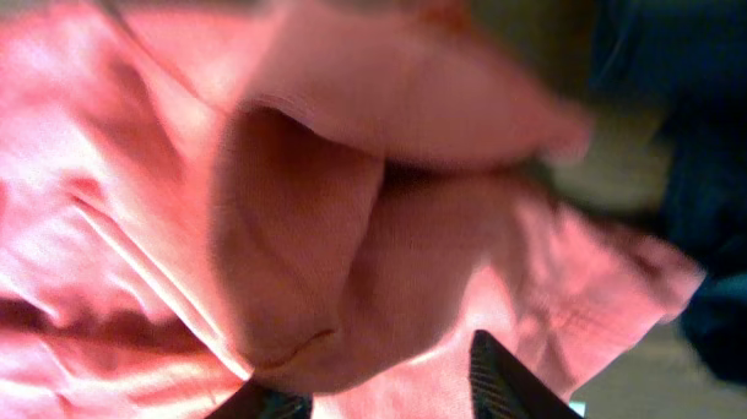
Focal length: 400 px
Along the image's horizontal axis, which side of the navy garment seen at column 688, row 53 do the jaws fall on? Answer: Left.
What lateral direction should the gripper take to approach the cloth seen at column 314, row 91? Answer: Left.
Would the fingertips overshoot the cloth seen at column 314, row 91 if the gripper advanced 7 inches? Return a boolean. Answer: True
